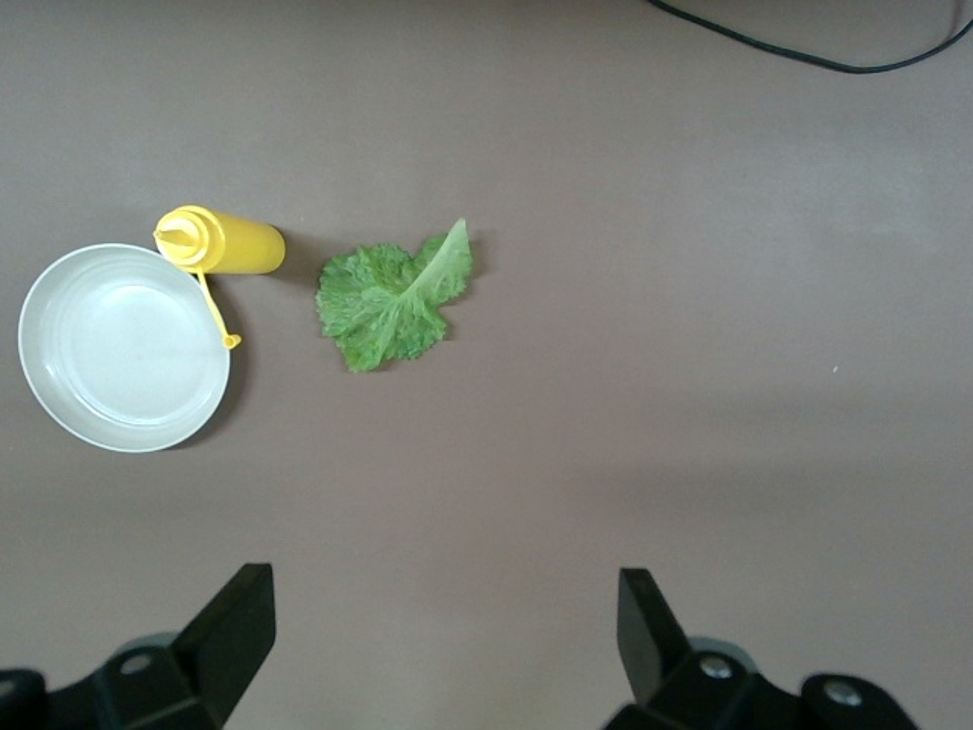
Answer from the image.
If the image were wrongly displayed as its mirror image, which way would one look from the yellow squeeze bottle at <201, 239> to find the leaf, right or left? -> left
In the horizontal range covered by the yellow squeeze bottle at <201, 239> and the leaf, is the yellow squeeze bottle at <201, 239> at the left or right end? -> left
